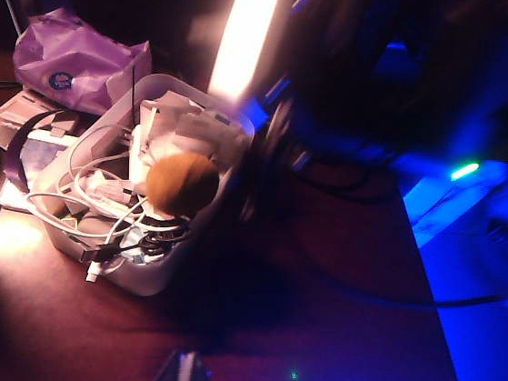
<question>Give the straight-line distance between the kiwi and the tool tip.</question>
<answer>27.3 centimetres.</answer>
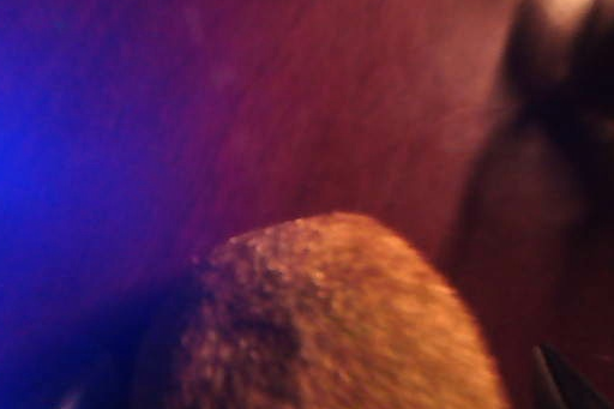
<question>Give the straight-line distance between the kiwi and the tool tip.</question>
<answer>0.5 centimetres.</answer>
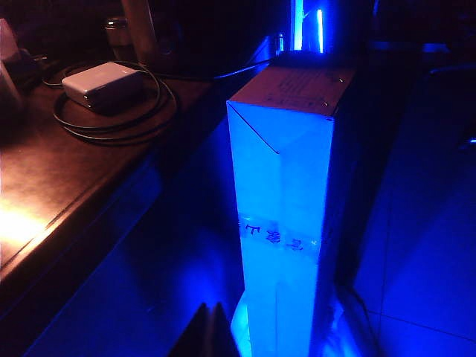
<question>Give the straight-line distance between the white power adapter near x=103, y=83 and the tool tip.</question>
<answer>40.4 centimetres.</answer>
